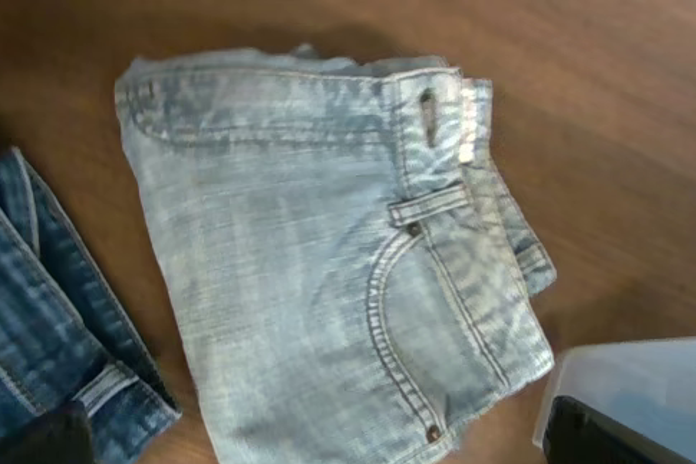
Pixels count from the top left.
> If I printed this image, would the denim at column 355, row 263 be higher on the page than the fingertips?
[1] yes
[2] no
[1] yes
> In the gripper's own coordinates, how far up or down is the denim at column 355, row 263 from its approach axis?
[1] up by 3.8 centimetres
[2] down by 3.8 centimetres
[2] down by 3.8 centimetres
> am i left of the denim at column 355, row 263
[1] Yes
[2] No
[1] Yes
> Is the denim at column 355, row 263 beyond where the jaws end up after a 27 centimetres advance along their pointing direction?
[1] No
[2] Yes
[1] No
